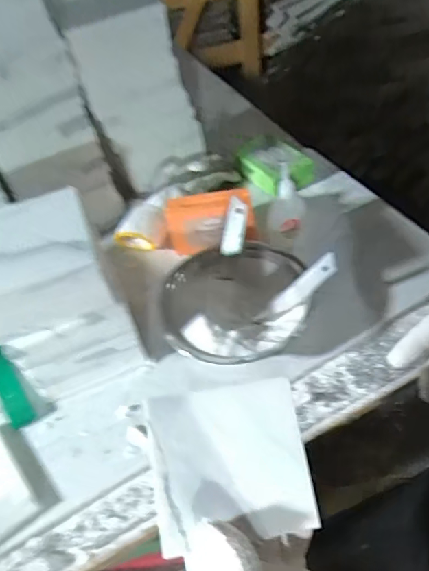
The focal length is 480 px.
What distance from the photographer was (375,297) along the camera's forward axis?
482mm

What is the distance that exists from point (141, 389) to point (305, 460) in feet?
0.640

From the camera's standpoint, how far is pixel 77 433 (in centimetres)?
42.4

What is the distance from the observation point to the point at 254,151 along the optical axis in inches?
24.44

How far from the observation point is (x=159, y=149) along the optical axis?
58.0cm

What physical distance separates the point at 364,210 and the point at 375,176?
49.90 inches

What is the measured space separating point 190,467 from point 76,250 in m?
0.176

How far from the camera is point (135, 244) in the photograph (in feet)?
1.869

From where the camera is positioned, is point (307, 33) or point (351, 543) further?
point (307, 33)

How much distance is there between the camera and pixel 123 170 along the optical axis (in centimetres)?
58.3

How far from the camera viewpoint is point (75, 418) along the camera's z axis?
1.435 feet

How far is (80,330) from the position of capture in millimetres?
400

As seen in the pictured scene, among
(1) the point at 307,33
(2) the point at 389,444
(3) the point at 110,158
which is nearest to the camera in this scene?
(3) the point at 110,158

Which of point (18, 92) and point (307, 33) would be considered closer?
point (18, 92)

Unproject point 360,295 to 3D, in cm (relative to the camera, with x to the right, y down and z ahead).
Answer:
(15.0, 1.1, 48.5)

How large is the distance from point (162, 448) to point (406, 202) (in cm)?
171.9

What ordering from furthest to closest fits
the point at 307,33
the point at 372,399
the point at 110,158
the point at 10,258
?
the point at 307,33, the point at 110,158, the point at 372,399, the point at 10,258

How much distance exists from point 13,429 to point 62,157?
0.272m

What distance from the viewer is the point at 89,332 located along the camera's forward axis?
408 millimetres

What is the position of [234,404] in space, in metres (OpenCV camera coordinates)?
(0.013, 0.079, 0.312)

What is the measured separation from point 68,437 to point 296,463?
0.219m

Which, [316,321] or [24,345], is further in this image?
[316,321]

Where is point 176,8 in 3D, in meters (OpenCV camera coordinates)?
(-0.154, -1.163, 2.175)
